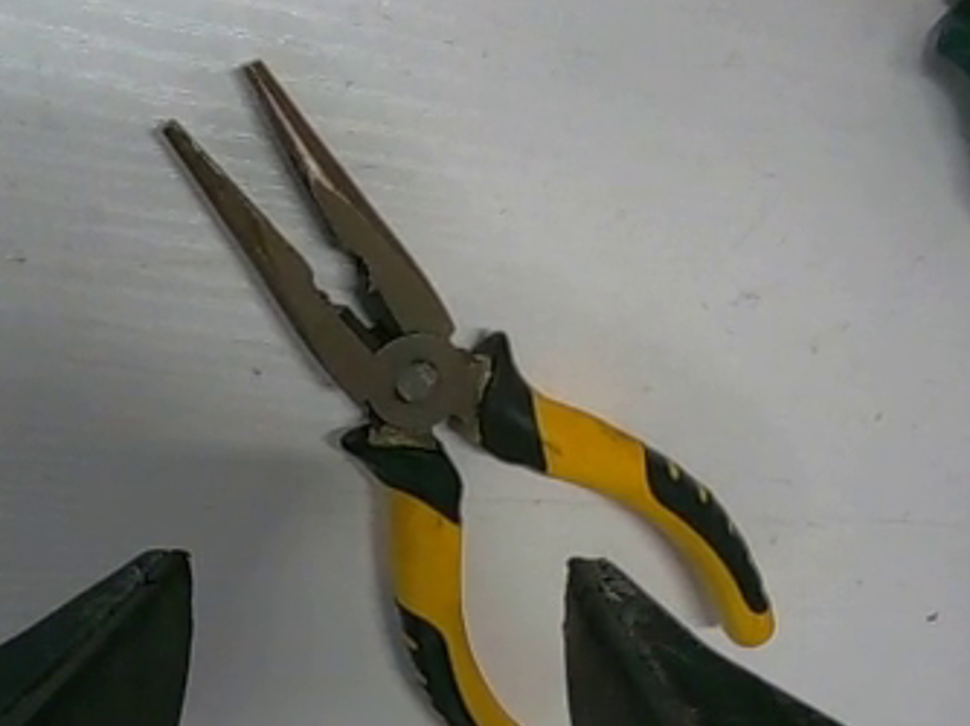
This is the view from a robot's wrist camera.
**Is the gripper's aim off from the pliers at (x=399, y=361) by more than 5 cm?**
no

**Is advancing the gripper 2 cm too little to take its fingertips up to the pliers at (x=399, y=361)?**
yes

